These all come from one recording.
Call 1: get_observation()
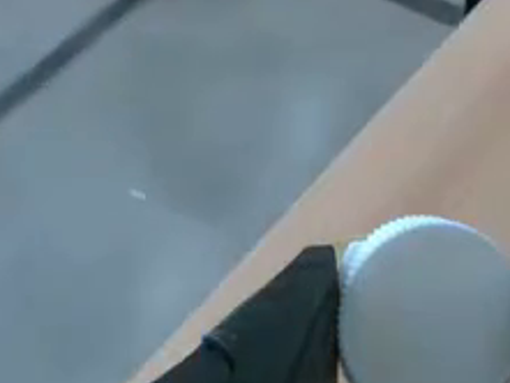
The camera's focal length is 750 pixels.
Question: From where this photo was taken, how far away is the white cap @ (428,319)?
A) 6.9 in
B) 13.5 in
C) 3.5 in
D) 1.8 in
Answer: C

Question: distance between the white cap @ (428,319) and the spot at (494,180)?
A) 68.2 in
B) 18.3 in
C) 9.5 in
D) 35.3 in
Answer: C

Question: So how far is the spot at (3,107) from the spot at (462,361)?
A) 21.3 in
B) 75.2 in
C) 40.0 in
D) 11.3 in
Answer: B

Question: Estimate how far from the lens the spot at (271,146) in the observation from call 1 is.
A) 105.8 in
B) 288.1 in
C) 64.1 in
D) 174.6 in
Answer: C

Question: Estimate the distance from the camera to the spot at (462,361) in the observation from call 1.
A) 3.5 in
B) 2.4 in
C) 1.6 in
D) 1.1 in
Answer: A

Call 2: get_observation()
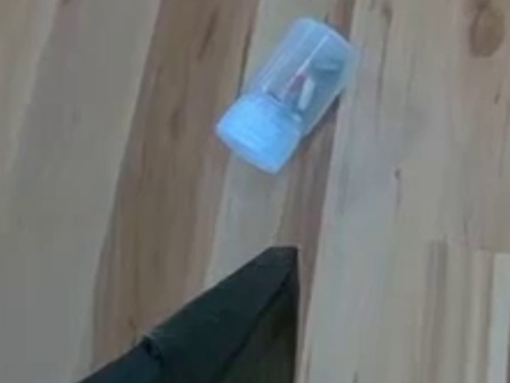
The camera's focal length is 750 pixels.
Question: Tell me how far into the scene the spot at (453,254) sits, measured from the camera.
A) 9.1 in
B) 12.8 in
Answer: B

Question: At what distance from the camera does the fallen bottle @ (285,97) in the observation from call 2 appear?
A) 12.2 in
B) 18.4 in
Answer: A

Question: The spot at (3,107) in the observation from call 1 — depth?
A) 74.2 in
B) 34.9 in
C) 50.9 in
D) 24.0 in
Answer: A

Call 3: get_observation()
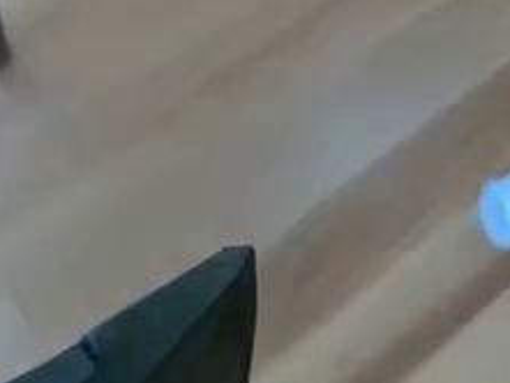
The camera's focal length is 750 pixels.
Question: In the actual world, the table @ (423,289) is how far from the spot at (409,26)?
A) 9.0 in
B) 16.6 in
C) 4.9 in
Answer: C

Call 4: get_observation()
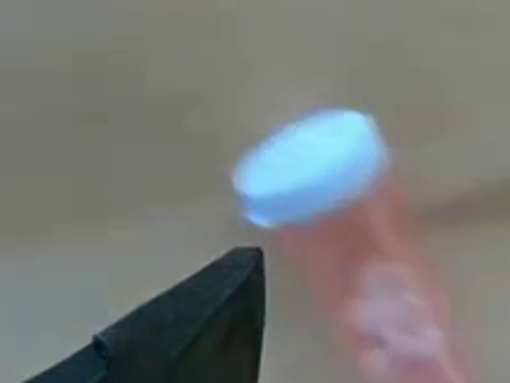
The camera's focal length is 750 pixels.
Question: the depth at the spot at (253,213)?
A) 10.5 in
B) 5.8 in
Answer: B

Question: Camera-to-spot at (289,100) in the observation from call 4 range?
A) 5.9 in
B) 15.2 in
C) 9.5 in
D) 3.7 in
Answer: A

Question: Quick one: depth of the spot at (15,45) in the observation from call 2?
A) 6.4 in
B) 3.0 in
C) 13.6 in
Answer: C

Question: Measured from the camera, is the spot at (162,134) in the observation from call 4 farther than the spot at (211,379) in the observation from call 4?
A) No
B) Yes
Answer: B

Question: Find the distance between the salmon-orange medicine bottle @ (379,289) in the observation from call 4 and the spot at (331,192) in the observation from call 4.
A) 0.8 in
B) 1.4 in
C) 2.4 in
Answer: B

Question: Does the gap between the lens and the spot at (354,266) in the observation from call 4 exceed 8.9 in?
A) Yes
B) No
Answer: B

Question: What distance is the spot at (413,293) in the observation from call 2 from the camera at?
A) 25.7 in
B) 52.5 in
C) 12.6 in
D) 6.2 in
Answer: C

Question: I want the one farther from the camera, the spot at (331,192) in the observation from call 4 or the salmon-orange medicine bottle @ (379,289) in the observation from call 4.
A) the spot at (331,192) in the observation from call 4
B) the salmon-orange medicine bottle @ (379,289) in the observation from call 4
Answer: B

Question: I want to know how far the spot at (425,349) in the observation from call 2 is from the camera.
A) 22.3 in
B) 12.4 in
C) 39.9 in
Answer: B

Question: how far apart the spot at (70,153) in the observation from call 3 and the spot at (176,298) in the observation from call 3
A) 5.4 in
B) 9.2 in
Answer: B

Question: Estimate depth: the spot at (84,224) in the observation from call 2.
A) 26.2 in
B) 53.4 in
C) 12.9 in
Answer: C

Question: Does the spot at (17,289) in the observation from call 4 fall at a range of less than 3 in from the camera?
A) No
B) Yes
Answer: A

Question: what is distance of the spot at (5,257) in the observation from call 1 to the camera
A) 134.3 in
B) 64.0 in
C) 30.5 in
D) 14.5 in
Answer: B

